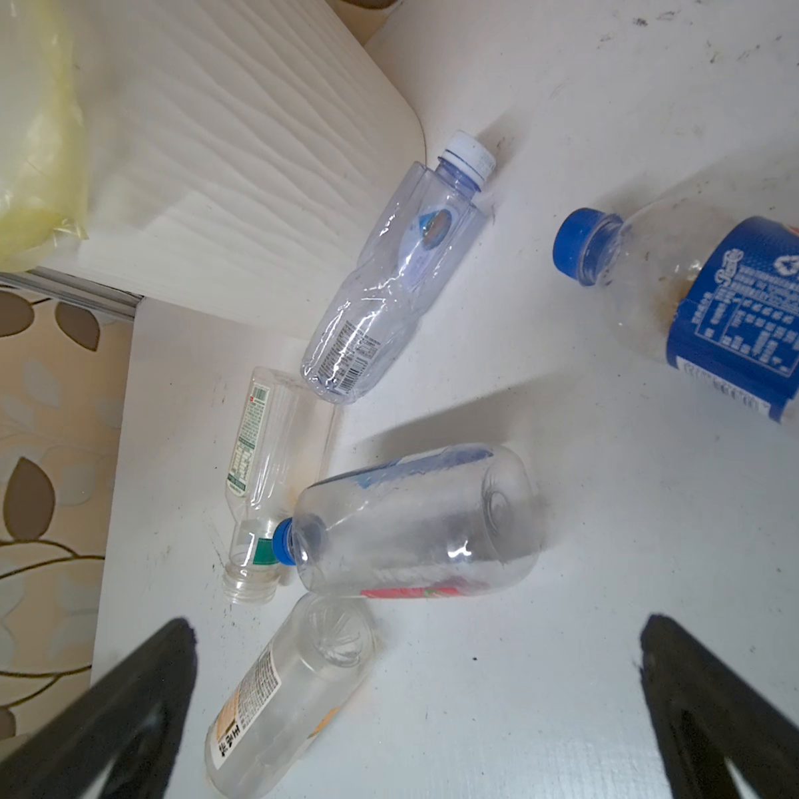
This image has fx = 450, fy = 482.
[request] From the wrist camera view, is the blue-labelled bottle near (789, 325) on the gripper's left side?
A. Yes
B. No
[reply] B.
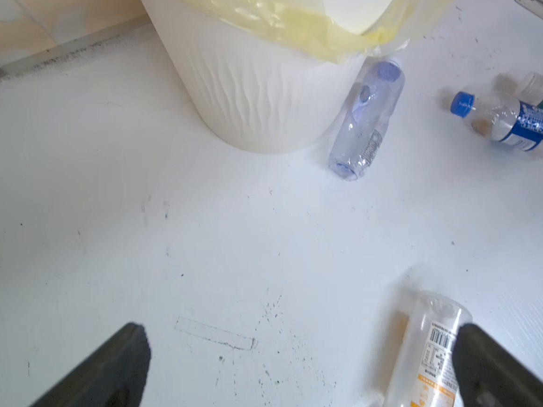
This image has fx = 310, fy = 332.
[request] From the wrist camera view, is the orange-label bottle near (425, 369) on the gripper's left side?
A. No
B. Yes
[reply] A.
